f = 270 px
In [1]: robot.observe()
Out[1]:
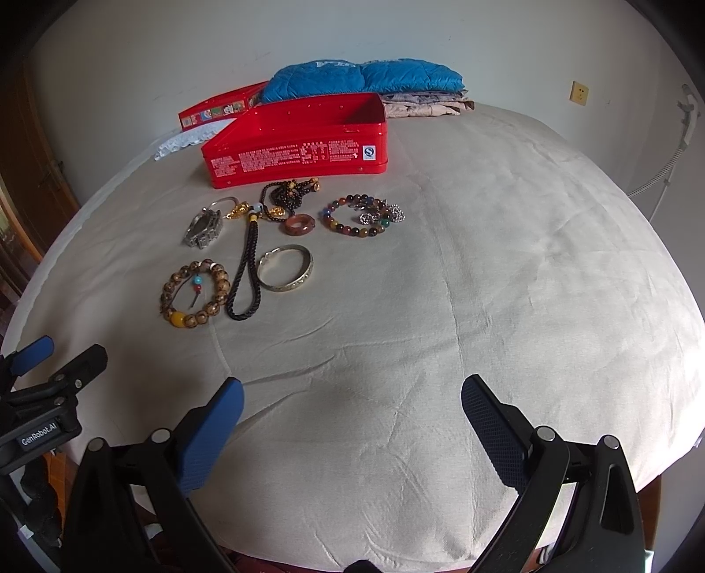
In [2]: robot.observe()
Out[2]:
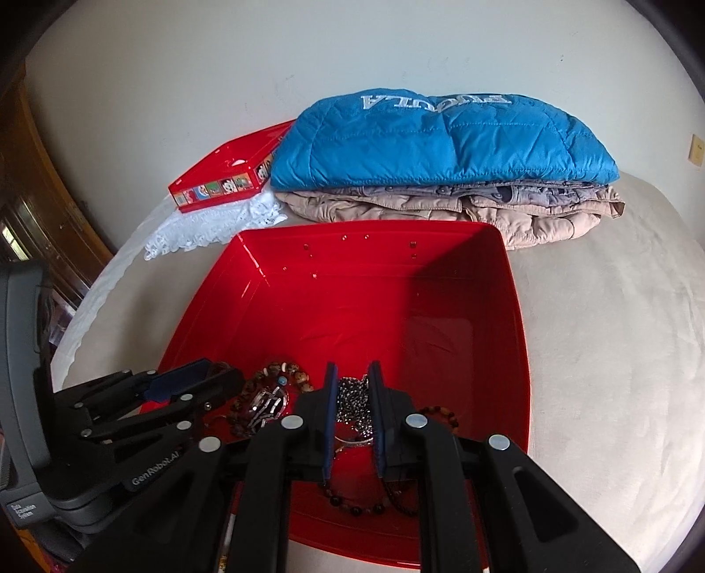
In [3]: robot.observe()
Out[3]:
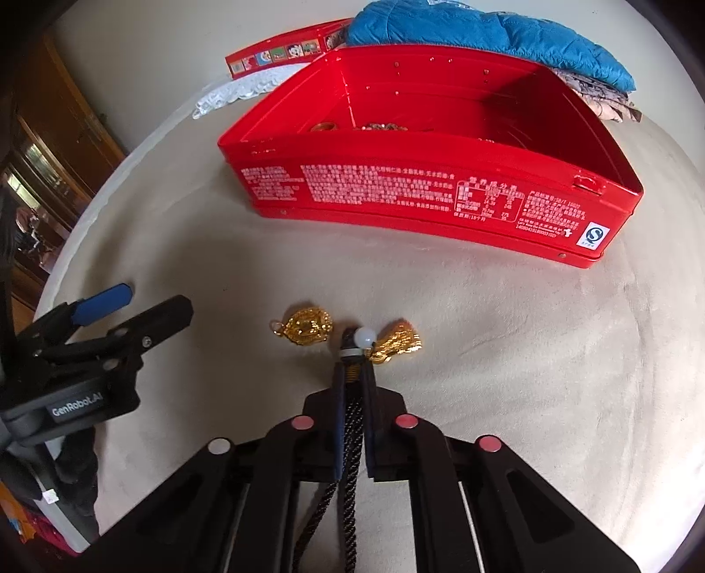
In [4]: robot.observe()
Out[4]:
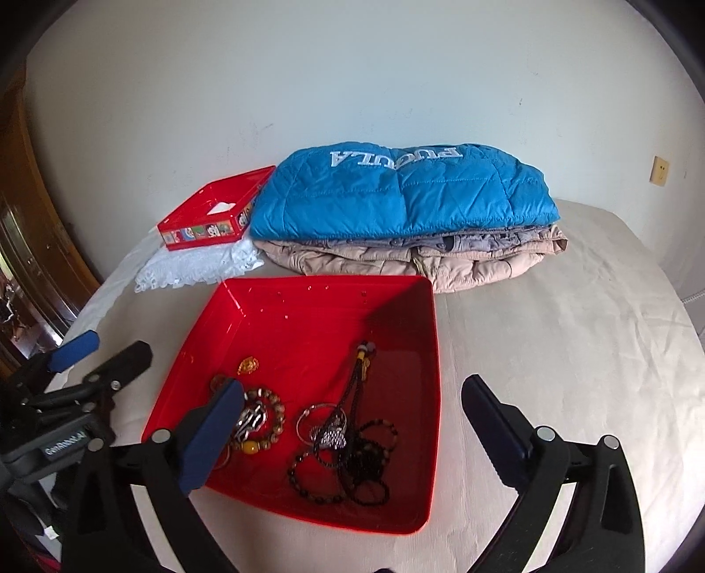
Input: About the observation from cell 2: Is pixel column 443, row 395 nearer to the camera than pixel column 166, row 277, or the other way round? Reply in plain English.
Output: Between pixel column 166, row 277 and pixel column 443, row 395, the one that comes first in depth is pixel column 443, row 395.
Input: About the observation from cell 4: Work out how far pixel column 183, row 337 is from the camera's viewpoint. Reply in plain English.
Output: Pixel column 183, row 337 is at a depth of 34.1 cm.
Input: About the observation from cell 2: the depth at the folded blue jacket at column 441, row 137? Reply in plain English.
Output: The camera is separated from the folded blue jacket at column 441, row 137 by 25.5 cm.
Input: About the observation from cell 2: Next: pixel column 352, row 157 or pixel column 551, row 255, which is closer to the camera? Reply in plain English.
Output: Between pixel column 352, row 157 and pixel column 551, row 255, the lens is nearest to pixel column 551, row 255.
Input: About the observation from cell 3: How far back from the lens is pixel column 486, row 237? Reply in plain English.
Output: Pixel column 486, row 237 lies at roughly 13.7 cm from the camera.
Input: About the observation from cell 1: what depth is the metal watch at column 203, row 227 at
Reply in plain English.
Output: The range from the camera to the metal watch at column 203, row 227 is 25.7 cm.
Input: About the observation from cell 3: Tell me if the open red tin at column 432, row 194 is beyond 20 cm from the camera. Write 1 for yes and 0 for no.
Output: 0
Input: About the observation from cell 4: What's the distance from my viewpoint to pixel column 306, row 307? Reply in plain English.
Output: The distance from the camera to pixel column 306, row 307 is 32.8 cm.
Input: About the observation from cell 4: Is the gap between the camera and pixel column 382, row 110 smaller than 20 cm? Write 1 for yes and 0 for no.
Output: 0
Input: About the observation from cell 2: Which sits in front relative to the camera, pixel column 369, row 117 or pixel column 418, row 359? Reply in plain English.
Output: Of pixel column 418, row 359 and pixel column 369, row 117, the one nearer the lens is pixel column 418, row 359.
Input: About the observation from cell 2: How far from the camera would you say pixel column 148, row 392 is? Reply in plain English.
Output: The range from the camera to pixel column 148, row 392 is 12.9 cm.
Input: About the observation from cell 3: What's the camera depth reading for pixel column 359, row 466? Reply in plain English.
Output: Measured from the camera, pixel column 359, row 466 is 10.5 cm away.
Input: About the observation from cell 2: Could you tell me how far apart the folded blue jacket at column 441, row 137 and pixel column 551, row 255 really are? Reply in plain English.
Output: As the crow flies, the folded blue jacket at column 441, row 137 to pixel column 551, row 255 is 18.1 cm.
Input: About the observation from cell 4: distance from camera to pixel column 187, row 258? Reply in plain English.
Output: The estimated depth of pixel column 187, row 258 from the camera is 44.1 cm.
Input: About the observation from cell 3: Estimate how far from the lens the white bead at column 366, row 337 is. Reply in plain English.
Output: Measured from the camera, the white bead at column 366, row 337 is 12.5 cm away.
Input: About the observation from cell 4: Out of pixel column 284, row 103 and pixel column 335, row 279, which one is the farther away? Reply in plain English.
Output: Between pixel column 284, row 103 and pixel column 335, row 279, the one lying at greater depth is pixel column 284, row 103.
